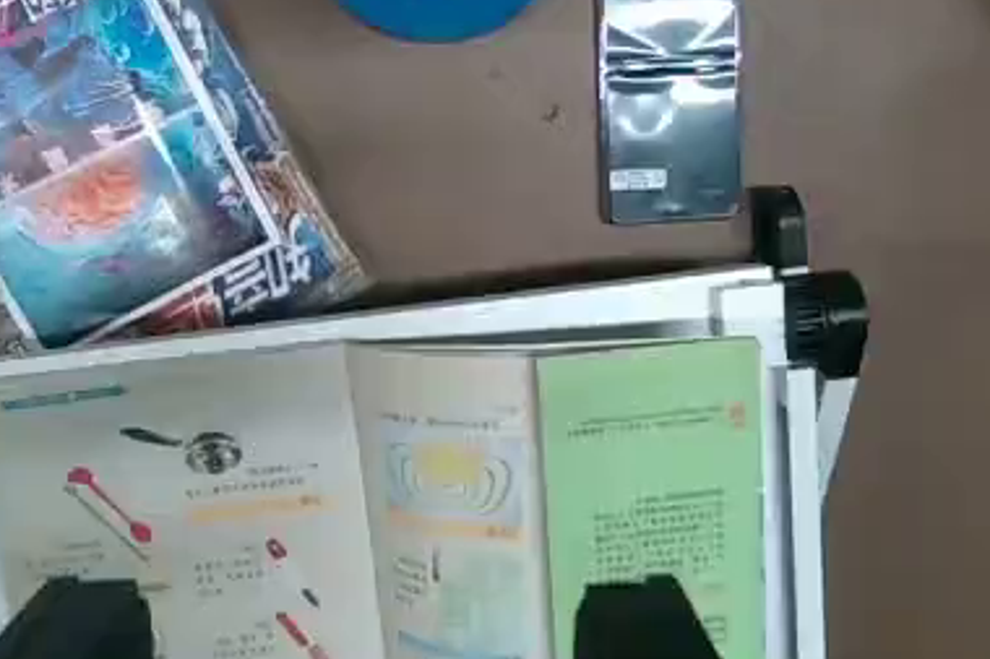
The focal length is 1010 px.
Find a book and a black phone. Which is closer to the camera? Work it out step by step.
Book: at (373, 514), depth ≈ 44.3 cm
Black phone: at (663, 53), depth ≈ 53.3 cm
Depths: 44.3 < 53.3
Closer: book
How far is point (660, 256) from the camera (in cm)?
56.2
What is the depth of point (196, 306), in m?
0.544
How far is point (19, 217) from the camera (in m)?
0.511
